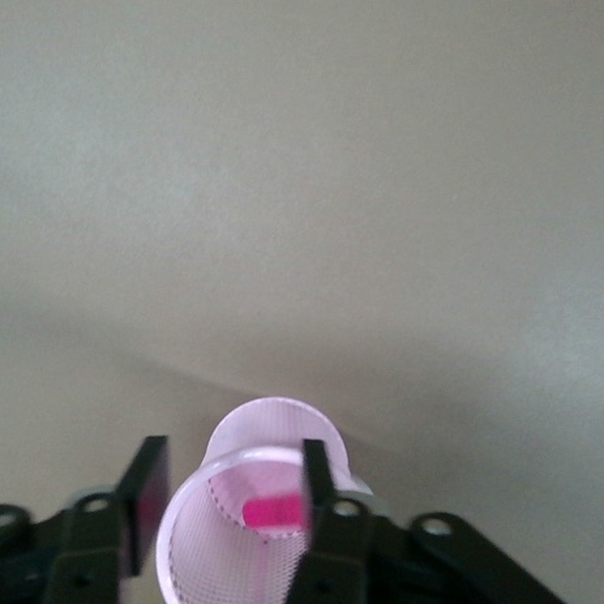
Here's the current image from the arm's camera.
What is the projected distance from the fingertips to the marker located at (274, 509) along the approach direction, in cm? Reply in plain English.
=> Measured along the approach axis, the fingertips are short of the marker located at (274, 509) by 10.1 centimetres.
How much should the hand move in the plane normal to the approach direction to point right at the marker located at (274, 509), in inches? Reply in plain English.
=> The sideways and vertical offset from the gripper's axis to the marker located at (274, 509) is 0.6 inches right and 2.4 inches down.
